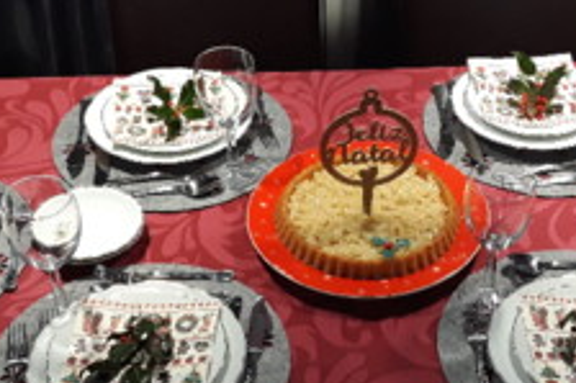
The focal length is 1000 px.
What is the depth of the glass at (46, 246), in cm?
123.1
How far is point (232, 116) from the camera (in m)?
1.46
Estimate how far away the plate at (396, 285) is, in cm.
142.2
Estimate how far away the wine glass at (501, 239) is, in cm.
129.3
